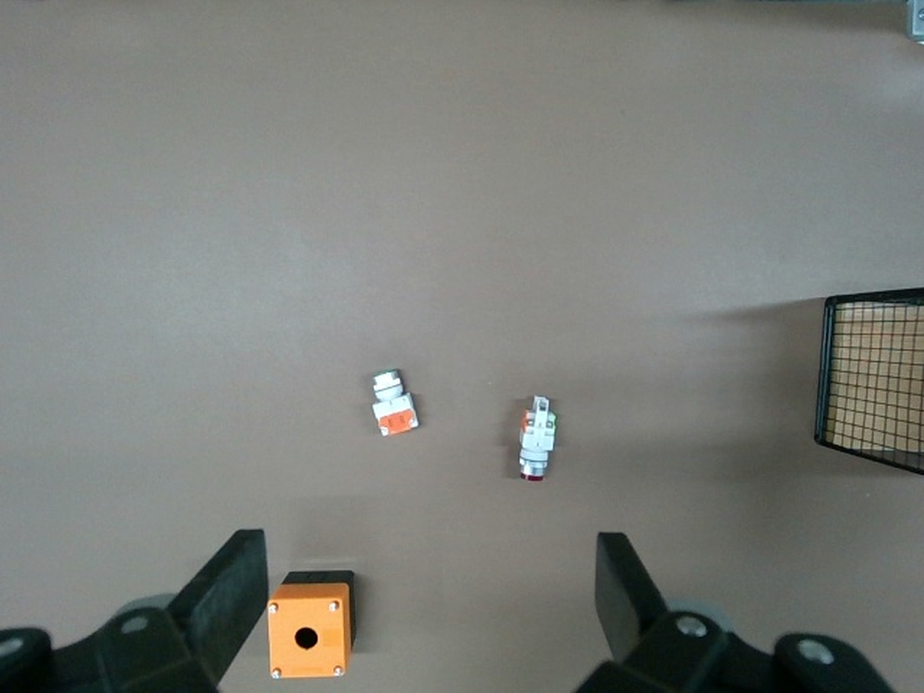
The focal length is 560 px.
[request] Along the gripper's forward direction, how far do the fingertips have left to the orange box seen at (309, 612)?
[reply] 34.7 centimetres
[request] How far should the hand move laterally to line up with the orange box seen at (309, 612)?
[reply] left by 14.0 centimetres
